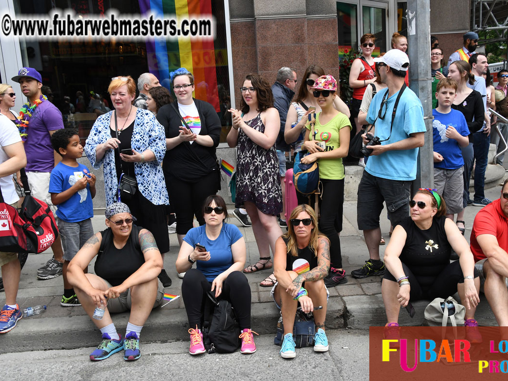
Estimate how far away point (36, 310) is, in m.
4.371
